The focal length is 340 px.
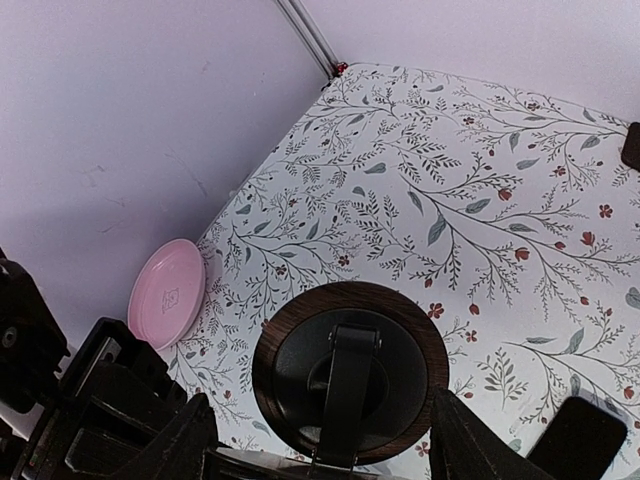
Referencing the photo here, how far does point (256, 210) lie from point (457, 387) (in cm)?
38.6

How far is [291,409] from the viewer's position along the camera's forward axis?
0.472 ft

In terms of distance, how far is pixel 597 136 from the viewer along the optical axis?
29.9cm

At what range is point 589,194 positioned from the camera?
11.11 inches

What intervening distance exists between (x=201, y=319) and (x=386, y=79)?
19.23 inches

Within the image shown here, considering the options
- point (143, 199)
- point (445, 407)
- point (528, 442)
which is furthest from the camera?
point (143, 199)

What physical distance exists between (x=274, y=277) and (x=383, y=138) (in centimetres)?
24.6

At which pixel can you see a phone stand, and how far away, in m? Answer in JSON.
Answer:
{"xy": [350, 385], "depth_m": 0.127}

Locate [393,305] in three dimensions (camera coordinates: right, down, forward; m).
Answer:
(0.032, 0.030, 0.146)

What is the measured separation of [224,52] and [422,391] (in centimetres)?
58.6

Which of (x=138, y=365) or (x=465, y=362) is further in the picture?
(x=465, y=362)

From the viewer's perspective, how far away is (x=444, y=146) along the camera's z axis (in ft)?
1.33

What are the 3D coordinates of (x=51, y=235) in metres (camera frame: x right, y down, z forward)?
(-0.453, -0.004, 0.449)

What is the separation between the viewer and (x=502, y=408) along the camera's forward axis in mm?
244

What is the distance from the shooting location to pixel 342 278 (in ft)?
1.29

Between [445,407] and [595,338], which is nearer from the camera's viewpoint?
[445,407]

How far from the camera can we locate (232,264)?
0.50 metres

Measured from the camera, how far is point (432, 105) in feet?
1.48
